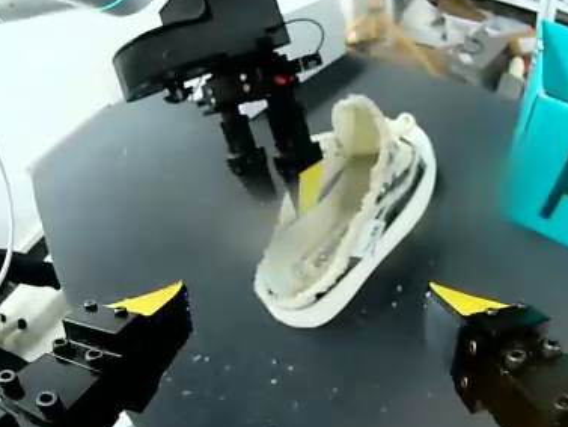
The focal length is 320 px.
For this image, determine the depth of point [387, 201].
roughly 26.3 cm
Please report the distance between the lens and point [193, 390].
roughly 25.1 cm
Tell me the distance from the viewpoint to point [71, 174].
roughly 51.6 cm
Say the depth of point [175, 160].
roughly 46.7 cm
